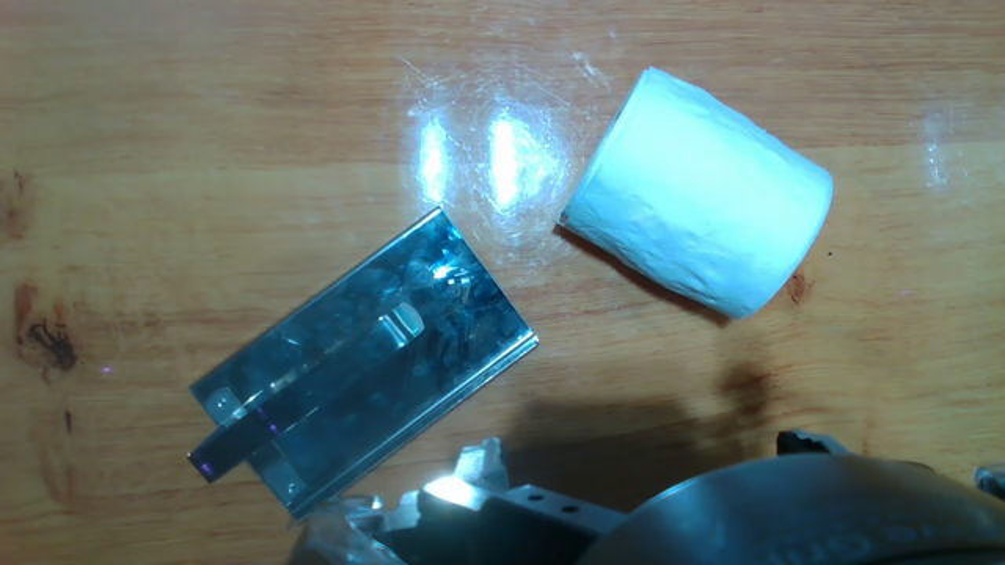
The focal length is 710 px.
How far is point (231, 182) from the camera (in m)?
0.425
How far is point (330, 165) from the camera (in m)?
0.425
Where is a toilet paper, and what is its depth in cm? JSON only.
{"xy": [699, 201], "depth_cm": 33.9}
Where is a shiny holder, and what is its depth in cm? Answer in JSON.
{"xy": [357, 371], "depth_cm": 42.3}
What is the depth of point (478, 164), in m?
0.424
